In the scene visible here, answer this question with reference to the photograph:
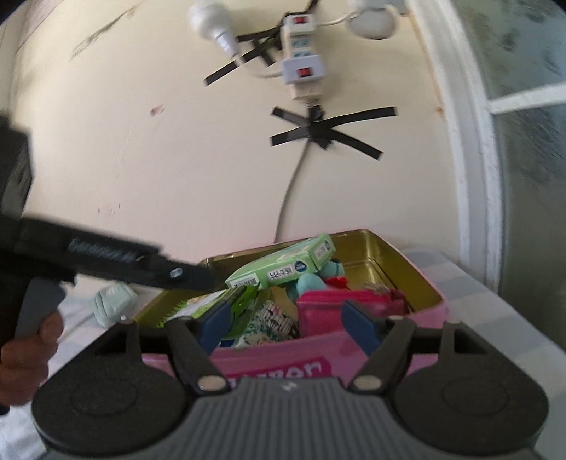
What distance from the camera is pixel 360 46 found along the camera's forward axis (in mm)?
360

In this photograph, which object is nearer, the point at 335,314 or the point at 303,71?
the point at 335,314

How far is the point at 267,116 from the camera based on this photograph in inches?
16.31

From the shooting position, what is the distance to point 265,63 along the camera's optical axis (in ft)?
1.264

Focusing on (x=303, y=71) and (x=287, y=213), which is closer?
(x=303, y=71)

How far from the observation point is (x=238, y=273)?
1.034ft

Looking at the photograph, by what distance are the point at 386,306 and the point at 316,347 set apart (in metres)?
0.058

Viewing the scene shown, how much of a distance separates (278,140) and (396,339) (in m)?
0.410

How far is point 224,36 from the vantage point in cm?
31.9

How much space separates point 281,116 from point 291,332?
1.153 feet

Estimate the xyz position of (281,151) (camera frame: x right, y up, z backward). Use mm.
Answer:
(-15, 162, -430)

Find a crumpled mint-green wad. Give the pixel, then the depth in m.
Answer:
[113, 304], 0.398 m

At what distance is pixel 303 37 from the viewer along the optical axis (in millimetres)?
330

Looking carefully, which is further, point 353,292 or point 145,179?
point 145,179

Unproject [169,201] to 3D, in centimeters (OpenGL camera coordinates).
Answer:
(-23.7, 8.8, -47.3)

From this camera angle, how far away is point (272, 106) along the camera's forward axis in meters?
0.408

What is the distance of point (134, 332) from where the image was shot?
7.5 cm

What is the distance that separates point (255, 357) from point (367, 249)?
0.312 meters
